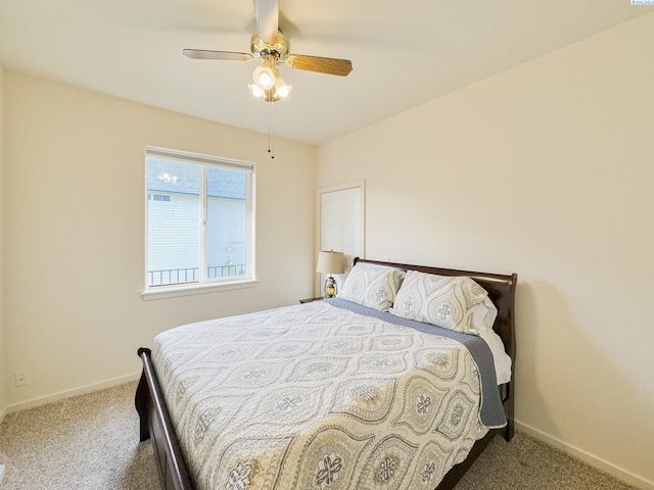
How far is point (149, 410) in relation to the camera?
183cm

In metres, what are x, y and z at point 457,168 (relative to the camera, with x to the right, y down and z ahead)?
(1.14, -0.67, 2.46)

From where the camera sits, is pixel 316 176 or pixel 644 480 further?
pixel 316 176

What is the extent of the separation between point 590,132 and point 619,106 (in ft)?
0.56

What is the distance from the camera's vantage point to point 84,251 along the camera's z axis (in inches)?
98.3

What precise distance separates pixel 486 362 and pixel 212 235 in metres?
2.94

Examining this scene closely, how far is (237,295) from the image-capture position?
134 inches

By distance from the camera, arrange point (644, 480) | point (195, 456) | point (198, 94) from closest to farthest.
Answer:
point (195, 456) < point (644, 480) < point (198, 94)

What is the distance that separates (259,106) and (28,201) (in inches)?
82.0

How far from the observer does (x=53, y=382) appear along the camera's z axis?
238 centimetres

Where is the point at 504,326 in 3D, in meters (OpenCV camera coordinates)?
(1.28, 0.59, 2.03)

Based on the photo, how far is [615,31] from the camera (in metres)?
1.69

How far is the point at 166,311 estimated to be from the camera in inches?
115

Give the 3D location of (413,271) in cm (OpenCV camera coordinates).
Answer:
(79, 24, 258)

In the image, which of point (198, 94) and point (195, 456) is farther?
point (198, 94)

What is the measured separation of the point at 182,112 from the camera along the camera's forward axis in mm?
2932

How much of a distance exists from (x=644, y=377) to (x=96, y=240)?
412 cm

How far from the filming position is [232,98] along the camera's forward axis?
260 cm

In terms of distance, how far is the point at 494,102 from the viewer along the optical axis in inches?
87.2

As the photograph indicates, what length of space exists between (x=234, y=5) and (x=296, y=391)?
6.64ft

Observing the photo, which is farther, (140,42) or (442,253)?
(442,253)

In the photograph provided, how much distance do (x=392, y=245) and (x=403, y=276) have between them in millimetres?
452

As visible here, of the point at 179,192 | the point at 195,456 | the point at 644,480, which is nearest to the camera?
the point at 195,456
